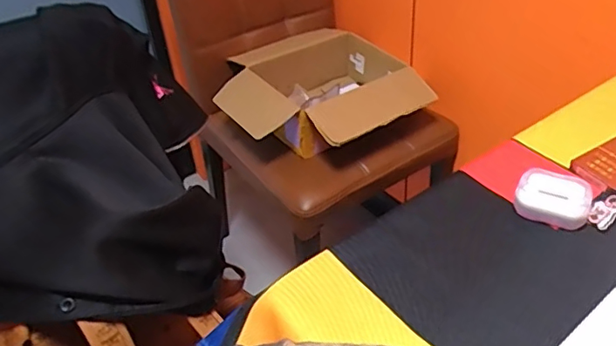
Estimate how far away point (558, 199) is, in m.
0.49
